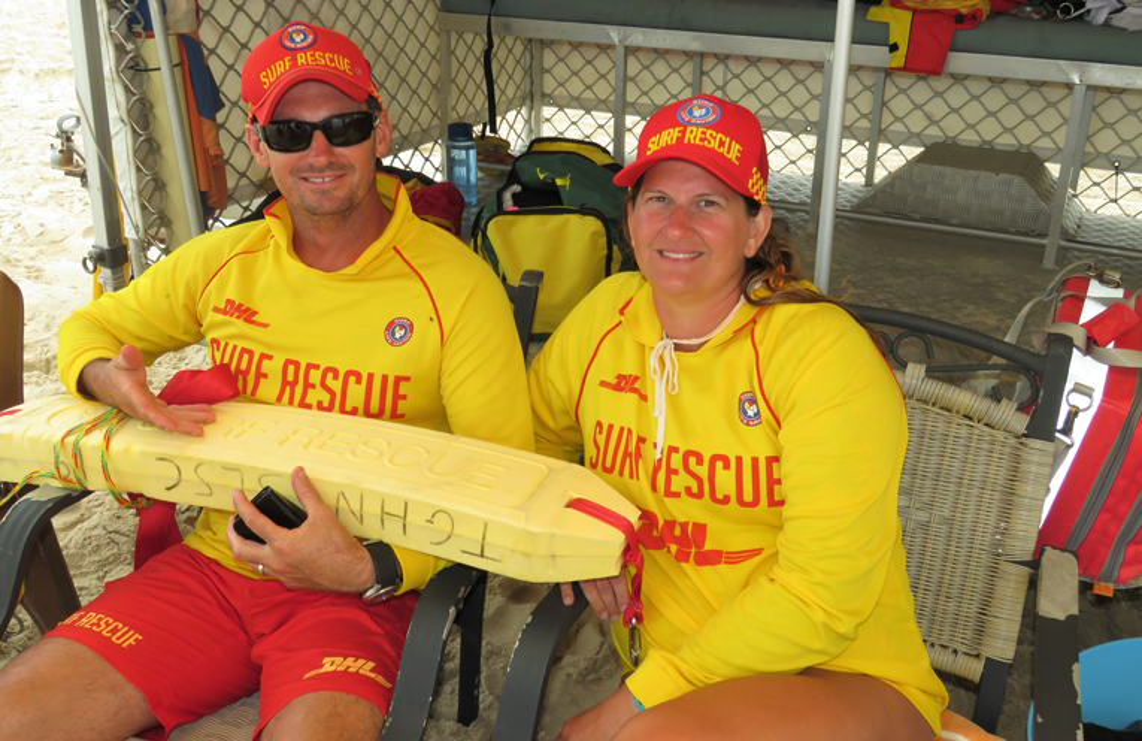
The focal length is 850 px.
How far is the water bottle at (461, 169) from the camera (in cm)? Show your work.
Edges: (464, 122), (465, 204)
Physical size ≈ 32.1 cm
Size in the image = sqrt((465 - 464)^2 + (204 - 122)^2) = 82 px
Distance from the camera = focal length * physical size / size in the image = 850 * 32.1 / 82 = 332.7 cm
